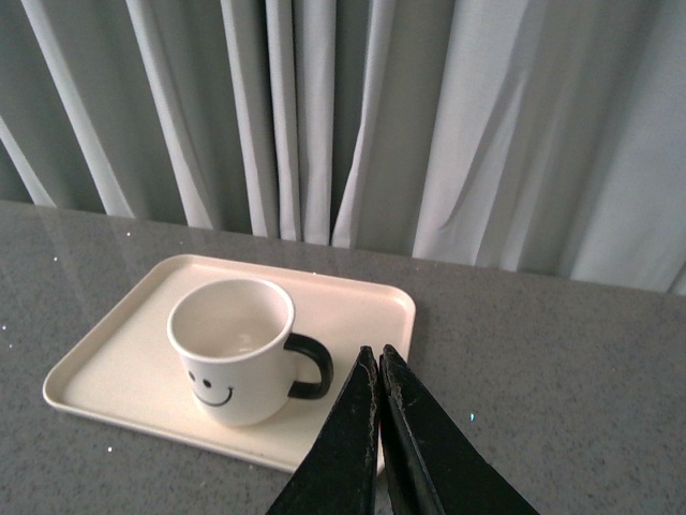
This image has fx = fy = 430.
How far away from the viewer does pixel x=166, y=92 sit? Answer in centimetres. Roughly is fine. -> The scene depth at pixel x=166, y=92 is 48 centimeters.
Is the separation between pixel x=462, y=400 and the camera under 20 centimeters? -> no
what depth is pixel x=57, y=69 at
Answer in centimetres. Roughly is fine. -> The z-distance from the camera to pixel x=57, y=69 is 50 centimeters.
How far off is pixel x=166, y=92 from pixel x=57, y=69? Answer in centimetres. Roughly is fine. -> As the crow flies, pixel x=57, y=69 to pixel x=166, y=92 is 14 centimeters.
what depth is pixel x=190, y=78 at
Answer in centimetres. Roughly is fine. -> The distance from the camera to pixel x=190, y=78 is 49 centimeters.
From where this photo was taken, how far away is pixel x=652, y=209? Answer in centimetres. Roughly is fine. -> The distance between the lens and pixel x=652, y=209 is 43 centimeters.
